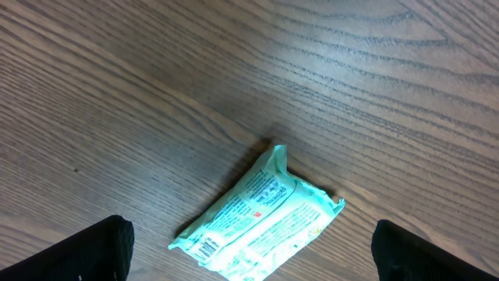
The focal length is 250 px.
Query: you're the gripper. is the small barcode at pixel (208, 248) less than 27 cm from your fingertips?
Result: yes
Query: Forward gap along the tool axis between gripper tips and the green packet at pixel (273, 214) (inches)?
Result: 2.7
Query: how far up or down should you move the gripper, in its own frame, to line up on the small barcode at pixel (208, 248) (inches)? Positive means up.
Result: -3.6
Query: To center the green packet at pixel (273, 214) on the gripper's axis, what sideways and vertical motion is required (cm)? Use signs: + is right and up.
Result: (+1.7, -5.4)
